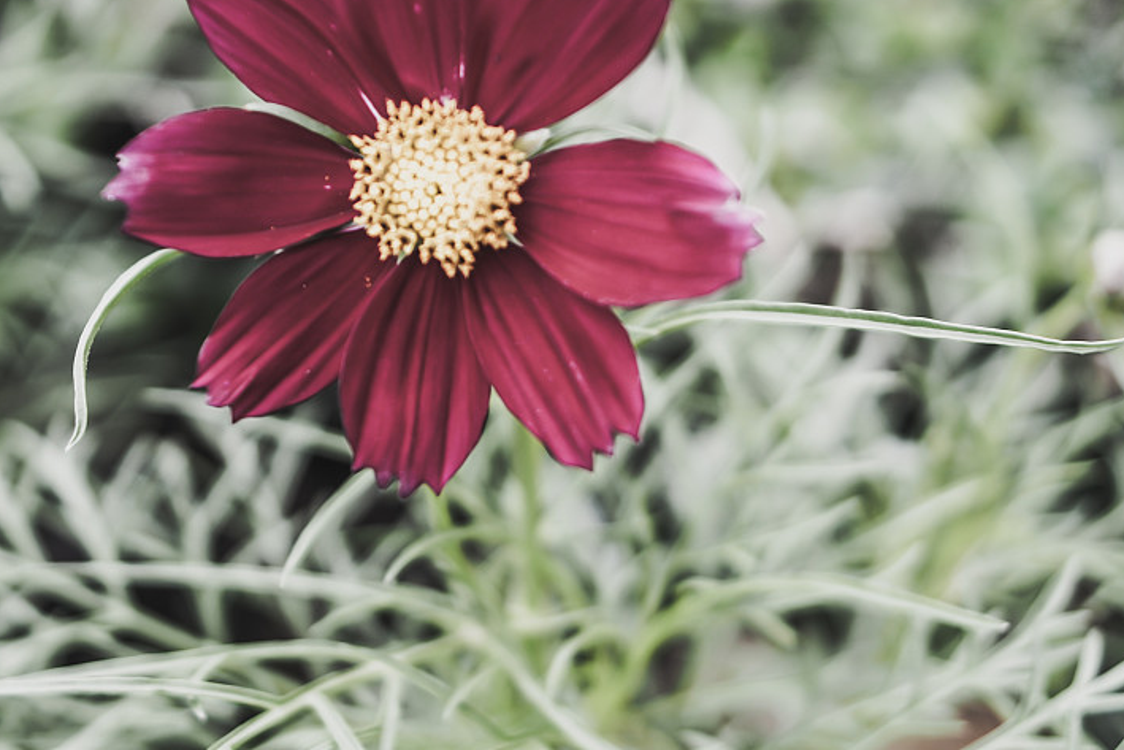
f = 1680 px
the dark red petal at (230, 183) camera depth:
6 inches
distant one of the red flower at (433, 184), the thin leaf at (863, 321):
the red flower
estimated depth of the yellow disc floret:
7 inches
